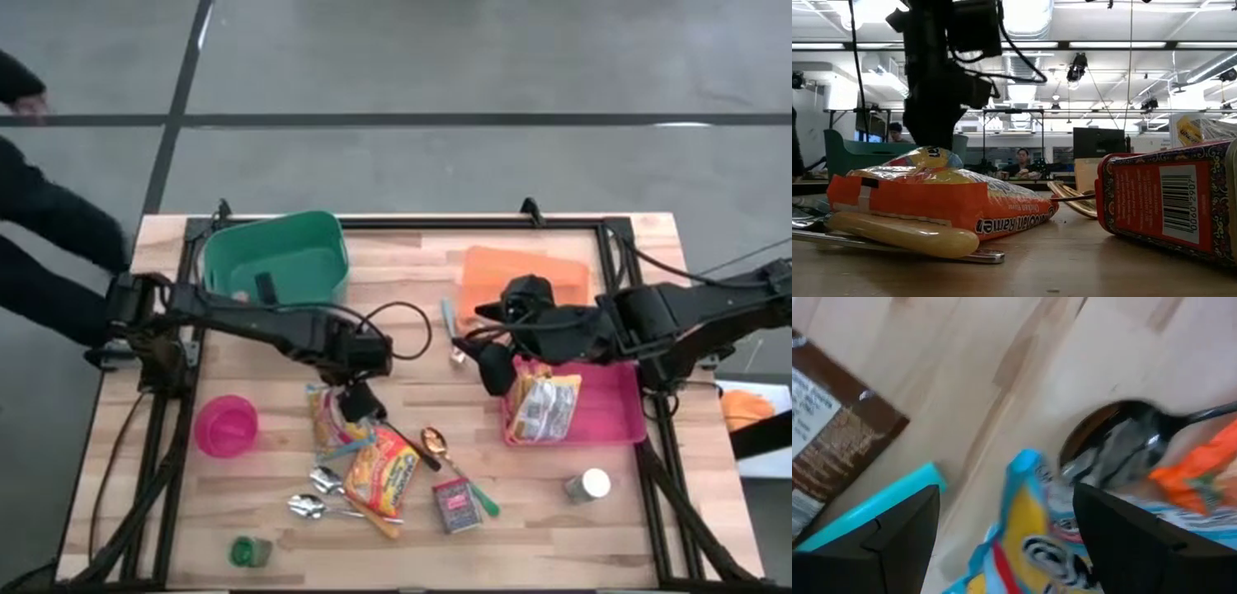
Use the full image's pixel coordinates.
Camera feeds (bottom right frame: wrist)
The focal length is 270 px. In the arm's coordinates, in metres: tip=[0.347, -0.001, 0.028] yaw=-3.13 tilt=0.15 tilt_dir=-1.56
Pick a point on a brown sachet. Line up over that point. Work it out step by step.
Brown sachet: pixel (796, 437)
Going straight down, the gripper lands at: (1008, 494)
Error right in the image ~ -0.112 m
Error up in the image ~ 0.018 m
Image right, in the arm's axes = (cos(yaw), sin(yaw)) = (cos(-3.13), sin(-3.13)) = (-1.000, -0.012)
Image up, in the arm's axes = (-sin(yaw), cos(yaw)) = (0.012, -1.000)
Move = error right * image right + error up * image up = -0.112 * (-1.000, -0.012) + 0.018 * (0.012, -1.000) = (0.112, -0.017) m
Target = tip + move = (0.347, -0.001) + (0.112, -0.017) = (0.459, -0.018) m
Length of the move = sqrt(0.112**2 + (-0.017)**2) = 0.113 m
Lined up before the move (within 0.02 m)? 0.113 >= 0.02, so no
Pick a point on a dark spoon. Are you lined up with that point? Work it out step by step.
Dark spoon: pixel (1130, 440)
Going straight down, the gripper lands at: (1008, 494)
Error right in the image ~ 0.062 m
Error up in the image ~ 0.018 m
Image right, in the arm's axes = (cos(yaw), sin(yaw)) = (cos(-3.13), sin(-3.13)) = (-1.000, -0.012)
Image up, in the arm's axes = (-sin(yaw), cos(yaw)) = (0.012, -1.000)
Move = error right * image right + error up * image up = 0.062 * (-1.000, -0.012) + 0.018 * (0.012, -1.000) = (-0.062, -0.019) m
Target = tip + move = (0.347, -0.001) + (-0.062, -0.019) = (0.285, -0.020) m
Length of the move = sqrt((-0.062)**2 + (-0.019)**2) = 0.065 m
Lined up (within 0.02 m)? 0.065 >= 0.02, so no
